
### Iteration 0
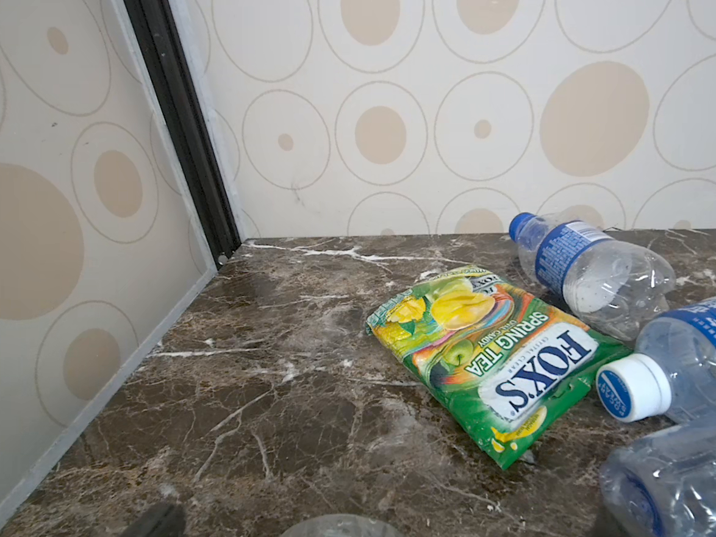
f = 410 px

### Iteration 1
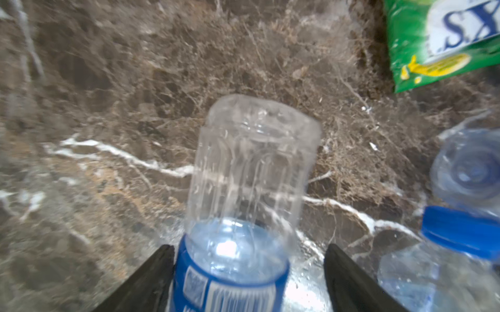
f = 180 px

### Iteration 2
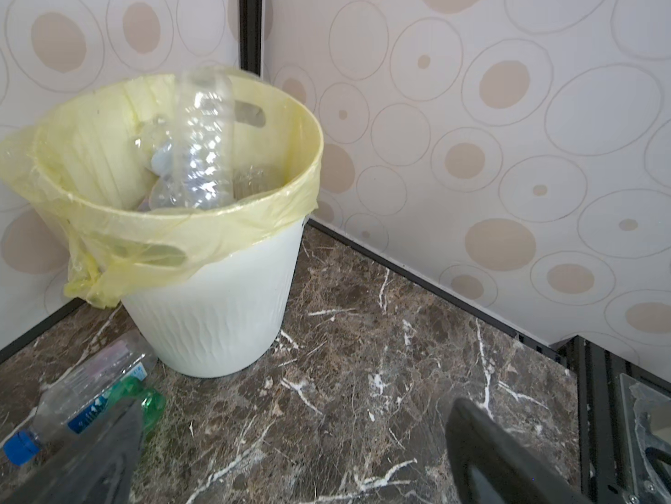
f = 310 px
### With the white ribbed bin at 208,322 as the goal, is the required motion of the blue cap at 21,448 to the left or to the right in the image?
right

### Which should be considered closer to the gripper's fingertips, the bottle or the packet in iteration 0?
packet

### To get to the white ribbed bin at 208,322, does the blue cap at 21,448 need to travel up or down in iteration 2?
up

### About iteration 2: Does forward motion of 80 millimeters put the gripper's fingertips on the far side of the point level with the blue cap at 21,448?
no

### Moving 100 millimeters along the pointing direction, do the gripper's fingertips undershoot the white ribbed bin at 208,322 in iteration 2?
yes

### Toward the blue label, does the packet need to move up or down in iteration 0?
up

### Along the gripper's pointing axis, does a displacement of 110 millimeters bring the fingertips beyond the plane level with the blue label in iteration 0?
no

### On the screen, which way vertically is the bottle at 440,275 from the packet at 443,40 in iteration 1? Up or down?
down

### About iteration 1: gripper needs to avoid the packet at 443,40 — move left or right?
left

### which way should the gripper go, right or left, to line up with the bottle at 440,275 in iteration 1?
right

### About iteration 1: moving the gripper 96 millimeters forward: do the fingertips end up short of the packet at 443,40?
no

